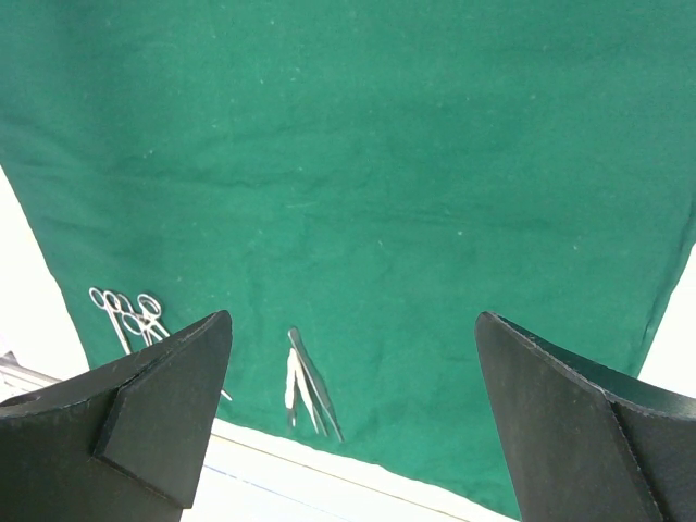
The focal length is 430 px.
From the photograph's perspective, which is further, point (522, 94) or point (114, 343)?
point (114, 343)

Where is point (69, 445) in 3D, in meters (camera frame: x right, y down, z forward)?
(-0.045, 0.028, 0.066)

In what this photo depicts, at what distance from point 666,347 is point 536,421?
24.6 centimetres

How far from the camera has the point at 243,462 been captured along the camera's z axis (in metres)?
0.568

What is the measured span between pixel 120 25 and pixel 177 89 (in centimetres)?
6.0

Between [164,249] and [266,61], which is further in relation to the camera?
[164,249]

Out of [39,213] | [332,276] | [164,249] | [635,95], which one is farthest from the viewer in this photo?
[39,213]

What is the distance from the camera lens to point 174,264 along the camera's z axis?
41.8cm

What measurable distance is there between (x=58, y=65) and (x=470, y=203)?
0.354 metres

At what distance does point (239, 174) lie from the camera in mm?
338

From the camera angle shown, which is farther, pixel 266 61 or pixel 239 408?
pixel 239 408

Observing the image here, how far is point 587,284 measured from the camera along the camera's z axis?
0.911 feet

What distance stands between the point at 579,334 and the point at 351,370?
19.6cm

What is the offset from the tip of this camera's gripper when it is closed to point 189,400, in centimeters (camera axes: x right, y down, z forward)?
(-4.3, 1.7, -3.7)

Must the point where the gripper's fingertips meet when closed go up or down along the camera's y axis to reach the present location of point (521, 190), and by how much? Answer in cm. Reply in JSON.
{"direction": "up", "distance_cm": 6.6}

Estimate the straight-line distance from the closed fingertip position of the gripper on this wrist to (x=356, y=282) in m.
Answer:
0.198

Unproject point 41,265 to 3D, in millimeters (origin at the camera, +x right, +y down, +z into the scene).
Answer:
(-385, -2, 517)

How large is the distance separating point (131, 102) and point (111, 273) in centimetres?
20.4

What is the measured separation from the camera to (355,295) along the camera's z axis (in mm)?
355

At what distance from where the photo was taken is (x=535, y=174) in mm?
258

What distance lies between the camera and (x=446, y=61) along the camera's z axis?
246 mm

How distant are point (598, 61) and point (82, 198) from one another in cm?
45.0

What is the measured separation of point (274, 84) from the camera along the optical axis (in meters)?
0.292

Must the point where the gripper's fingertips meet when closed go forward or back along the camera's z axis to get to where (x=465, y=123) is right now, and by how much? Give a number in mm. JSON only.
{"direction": "forward", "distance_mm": 109}

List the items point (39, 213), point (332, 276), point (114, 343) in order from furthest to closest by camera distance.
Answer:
point (114, 343)
point (39, 213)
point (332, 276)

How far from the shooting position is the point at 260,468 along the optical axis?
0.558 m

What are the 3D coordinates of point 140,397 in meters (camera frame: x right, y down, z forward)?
(-0.044, 0.027, 0.087)
